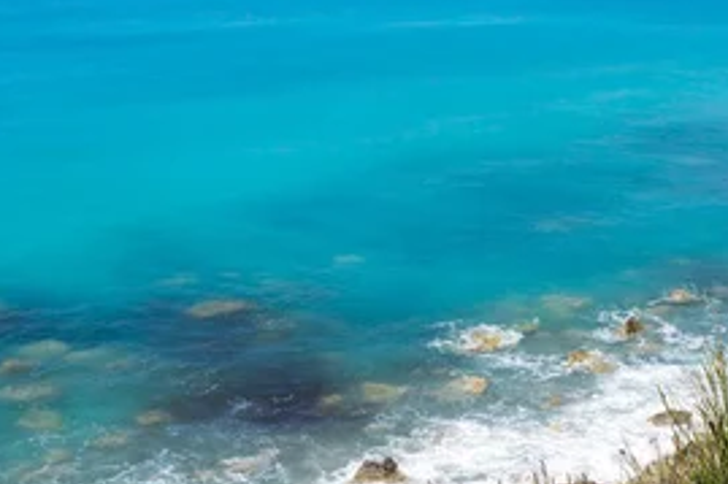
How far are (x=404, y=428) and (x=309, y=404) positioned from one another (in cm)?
122

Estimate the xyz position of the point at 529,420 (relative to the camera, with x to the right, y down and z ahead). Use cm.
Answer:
(164, 178, 1165)

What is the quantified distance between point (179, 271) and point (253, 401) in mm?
5524

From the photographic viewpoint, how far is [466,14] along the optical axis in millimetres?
45928

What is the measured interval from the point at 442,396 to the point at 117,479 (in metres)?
3.36

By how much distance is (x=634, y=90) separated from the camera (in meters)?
30.6

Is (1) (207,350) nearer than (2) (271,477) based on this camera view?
No

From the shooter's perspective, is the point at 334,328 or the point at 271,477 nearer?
the point at 271,477

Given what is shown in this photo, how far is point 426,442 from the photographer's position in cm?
1144

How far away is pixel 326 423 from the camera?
1206cm

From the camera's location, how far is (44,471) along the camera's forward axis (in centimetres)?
1161

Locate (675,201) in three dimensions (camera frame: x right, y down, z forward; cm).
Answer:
(529, -69, 1964)

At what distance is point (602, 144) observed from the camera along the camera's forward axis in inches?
986

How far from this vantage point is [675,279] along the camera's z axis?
15.7m

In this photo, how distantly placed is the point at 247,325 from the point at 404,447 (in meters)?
4.24

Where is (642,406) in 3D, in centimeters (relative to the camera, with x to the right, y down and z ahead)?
(280, 167, 1165)

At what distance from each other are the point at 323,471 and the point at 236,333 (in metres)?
4.09

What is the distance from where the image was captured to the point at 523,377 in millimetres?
12862

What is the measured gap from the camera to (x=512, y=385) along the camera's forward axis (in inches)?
497

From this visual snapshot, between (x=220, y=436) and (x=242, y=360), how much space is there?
2.01 meters
